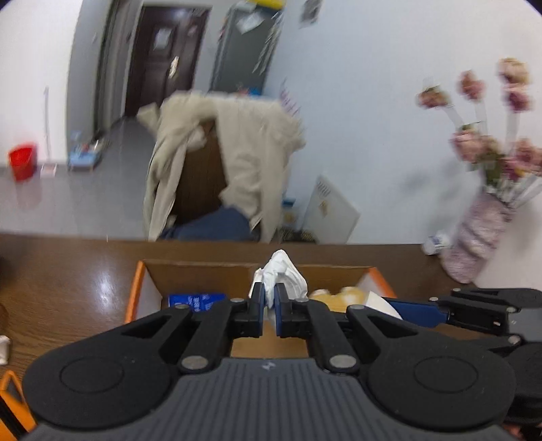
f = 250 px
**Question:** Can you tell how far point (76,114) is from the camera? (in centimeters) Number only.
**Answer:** 182.5

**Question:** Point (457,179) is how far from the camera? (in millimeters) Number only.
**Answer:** 617

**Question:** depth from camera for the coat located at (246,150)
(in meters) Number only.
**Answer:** 0.856

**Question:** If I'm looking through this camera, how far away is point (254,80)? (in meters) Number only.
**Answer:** 2.411

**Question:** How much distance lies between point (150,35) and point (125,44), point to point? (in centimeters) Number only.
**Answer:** 48.3

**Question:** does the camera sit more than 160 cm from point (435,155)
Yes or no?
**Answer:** No.

